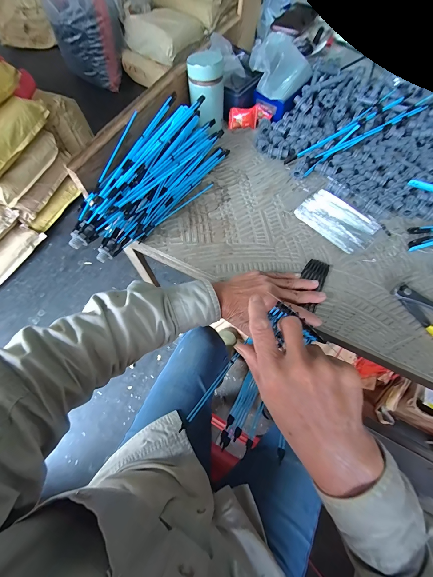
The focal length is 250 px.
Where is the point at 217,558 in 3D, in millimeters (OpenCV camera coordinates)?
(1, 315, 292)

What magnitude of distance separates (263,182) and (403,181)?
0.787 ft

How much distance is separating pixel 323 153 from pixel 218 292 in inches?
13.74

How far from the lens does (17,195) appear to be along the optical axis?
43.62 inches

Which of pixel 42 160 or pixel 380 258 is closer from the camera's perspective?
pixel 380 258

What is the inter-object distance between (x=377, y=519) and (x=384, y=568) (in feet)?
0.119

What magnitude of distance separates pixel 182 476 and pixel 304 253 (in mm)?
396

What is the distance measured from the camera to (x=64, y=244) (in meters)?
1.292

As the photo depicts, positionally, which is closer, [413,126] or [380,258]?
[380,258]

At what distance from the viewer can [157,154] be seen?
0.400 meters

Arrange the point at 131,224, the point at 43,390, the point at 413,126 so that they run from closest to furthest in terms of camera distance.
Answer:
the point at 43,390 → the point at 131,224 → the point at 413,126

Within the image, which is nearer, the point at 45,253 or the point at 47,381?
the point at 47,381

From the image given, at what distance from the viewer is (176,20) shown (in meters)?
1.666

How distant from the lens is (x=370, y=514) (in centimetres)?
17.7

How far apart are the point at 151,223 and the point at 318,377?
334mm

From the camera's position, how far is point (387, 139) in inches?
18.94

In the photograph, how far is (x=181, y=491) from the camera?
0.357 metres

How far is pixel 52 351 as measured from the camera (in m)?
0.240

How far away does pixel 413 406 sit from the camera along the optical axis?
76.5cm

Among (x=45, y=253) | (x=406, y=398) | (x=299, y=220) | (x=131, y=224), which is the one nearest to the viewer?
(x=131, y=224)

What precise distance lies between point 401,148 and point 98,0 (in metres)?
2.009

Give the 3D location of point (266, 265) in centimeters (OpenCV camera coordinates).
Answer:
(7.8, -3.6, 39.3)

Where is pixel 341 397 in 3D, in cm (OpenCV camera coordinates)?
(9.4, 8.2, 18.9)
